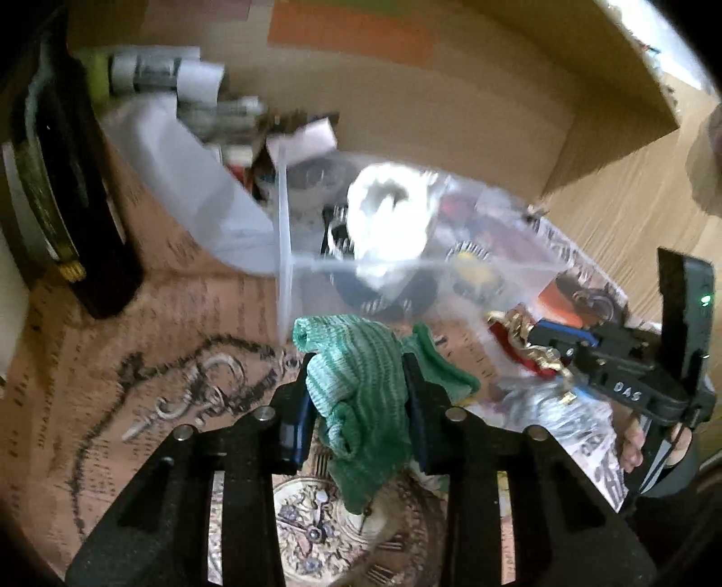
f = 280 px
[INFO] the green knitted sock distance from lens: 94mm
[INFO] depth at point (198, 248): 167mm
